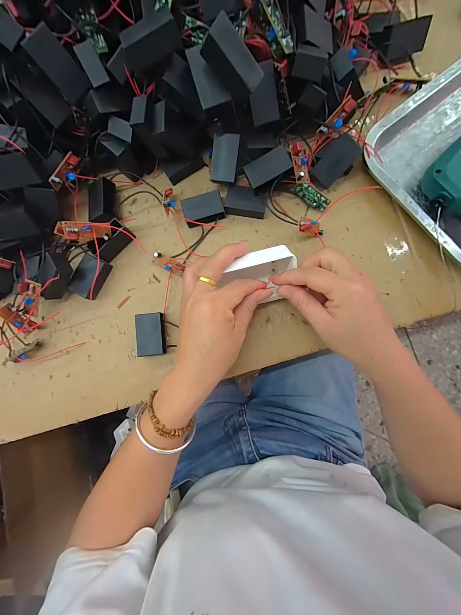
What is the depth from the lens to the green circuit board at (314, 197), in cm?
27.2
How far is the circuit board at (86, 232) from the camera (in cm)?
25.4
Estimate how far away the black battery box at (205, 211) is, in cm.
28.0
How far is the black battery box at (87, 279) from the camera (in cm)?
28.1
